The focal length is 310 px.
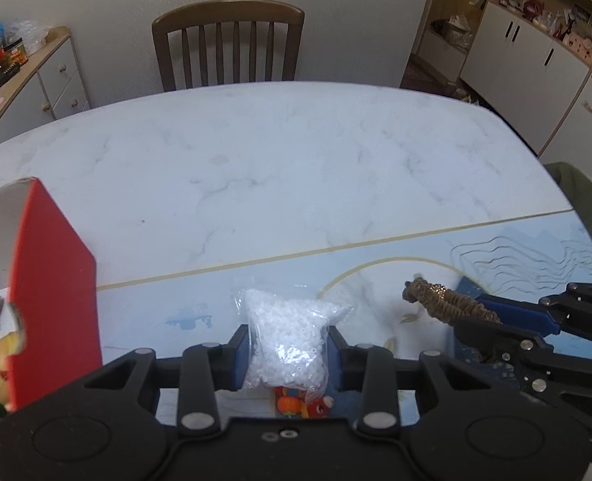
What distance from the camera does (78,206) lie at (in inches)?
10.56

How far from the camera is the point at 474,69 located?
1.894 metres

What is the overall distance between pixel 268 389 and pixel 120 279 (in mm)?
152

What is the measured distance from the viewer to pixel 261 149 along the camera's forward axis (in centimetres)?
33.6

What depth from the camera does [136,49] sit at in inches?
31.20

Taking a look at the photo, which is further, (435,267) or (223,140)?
(223,140)

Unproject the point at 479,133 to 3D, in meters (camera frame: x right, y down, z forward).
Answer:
(0.313, -0.187, 0.440)

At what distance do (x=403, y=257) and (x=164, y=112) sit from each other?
34.8 centimetres

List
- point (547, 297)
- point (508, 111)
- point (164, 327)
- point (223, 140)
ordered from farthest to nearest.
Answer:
point (508, 111) → point (223, 140) → point (164, 327) → point (547, 297)

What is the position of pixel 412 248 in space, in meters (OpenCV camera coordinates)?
(0.112, 0.006, 0.283)

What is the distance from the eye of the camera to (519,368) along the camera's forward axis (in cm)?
10.8

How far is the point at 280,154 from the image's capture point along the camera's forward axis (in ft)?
1.096

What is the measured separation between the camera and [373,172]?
0.336 meters

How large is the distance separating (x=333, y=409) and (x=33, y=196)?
24.7cm

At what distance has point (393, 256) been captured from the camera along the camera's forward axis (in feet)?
0.902

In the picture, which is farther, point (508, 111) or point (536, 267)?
point (508, 111)

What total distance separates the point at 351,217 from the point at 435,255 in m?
0.091

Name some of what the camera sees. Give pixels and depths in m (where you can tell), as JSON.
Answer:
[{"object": "marble table", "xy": [276, 164], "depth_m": 0.324}, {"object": "scrunchie", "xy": [445, 303], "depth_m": 0.169}, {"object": "fish keychain", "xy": [300, 404]}, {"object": "red box", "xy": [54, 292], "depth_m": 0.149}, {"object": "wooden chair", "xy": [236, 48], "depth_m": 0.845}]
